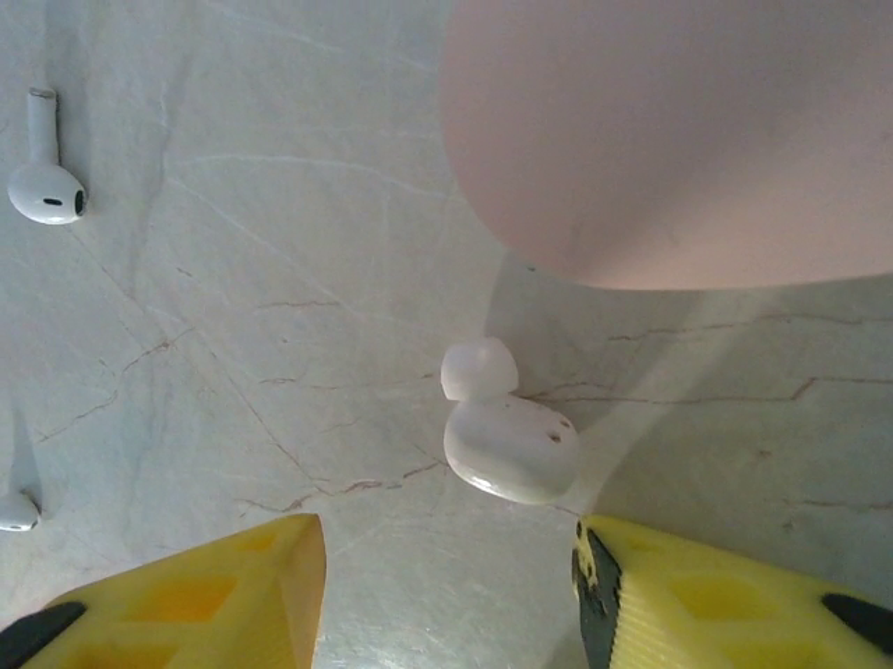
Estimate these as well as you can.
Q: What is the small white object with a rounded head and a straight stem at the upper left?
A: It is a wireless earbud.
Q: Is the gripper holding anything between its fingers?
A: No, nothing is held between them.
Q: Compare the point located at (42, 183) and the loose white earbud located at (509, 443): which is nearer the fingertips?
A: Relative to the fingertips, the closer of the point located at (42, 183) and the loose white earbud located at (509, 443) is the loose white earbud.
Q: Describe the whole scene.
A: Several white earbuds lie on a pale grey, marble-like surface with thin brownish veins. A large, smooth pale pink object fills the upper right. Two yellow gripper fingers with black parts reach in from the bottom edge.
